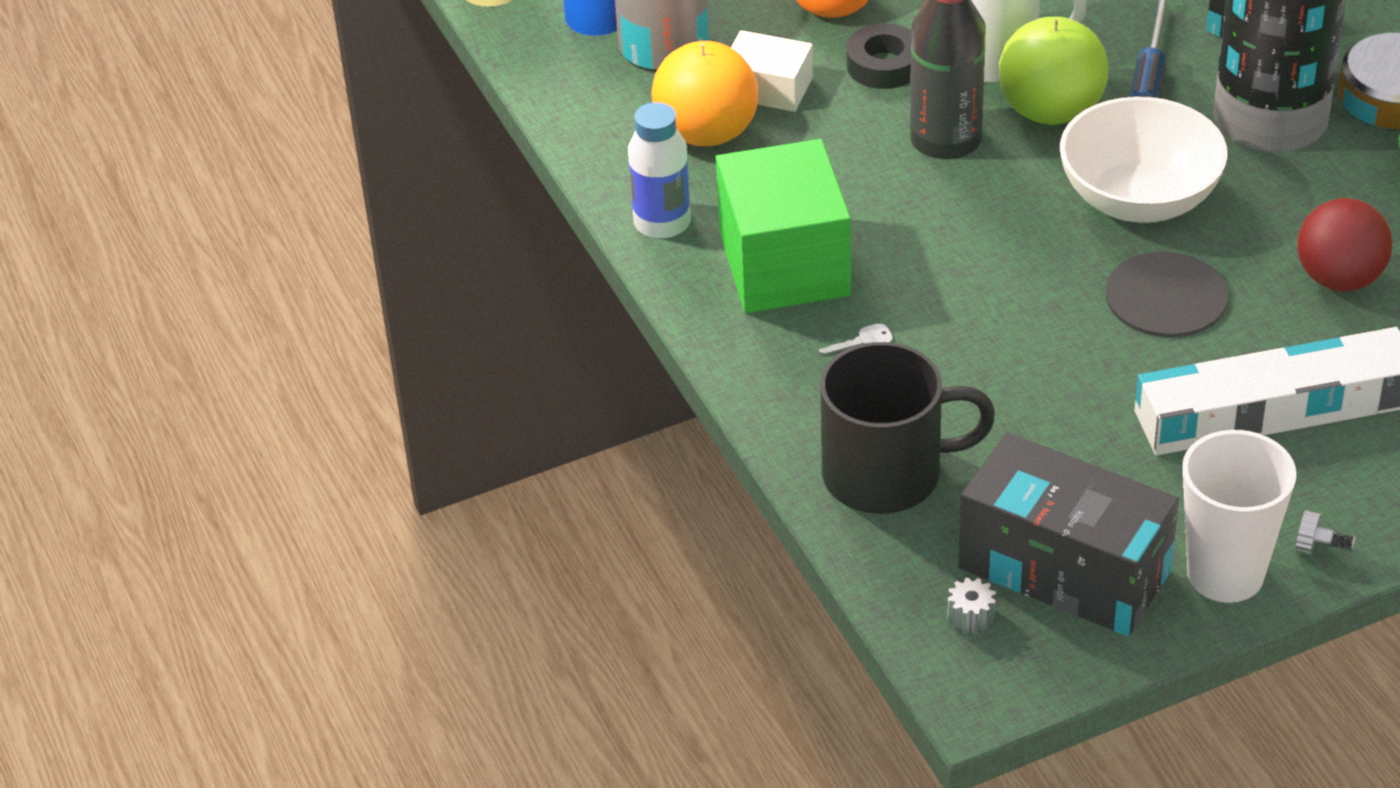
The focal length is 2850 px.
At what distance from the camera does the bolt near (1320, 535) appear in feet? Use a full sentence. Judging by eye, the bolt near (1320, 535) is 6.1 feet from the camera.
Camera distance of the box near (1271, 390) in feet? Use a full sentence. In this image, the depth of the box near (1271, 390) is roughly 6.4 feet.
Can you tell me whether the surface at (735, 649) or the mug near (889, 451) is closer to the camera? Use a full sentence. In the depth comparison of the surface at (735, 649) and the mug near (889, 451), the closer one is the mug near (889, 451).
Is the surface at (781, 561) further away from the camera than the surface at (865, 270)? yes
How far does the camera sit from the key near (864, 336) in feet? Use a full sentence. The key near (864, 336) lies at roughly 6.7 feet from the camera.
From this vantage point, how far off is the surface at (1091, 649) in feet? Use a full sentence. In this image, the depth of the surface at (1091, 649) is roughly 6.0 feet.
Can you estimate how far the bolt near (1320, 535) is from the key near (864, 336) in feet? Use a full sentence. In the real scene, the key near (864, 336) and the bolt near (1320, 535) are separated by 1.2 feet, point to point.
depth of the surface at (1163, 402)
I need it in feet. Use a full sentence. From the lens, the surface at (1163, 402) is about 6.4 feet away.
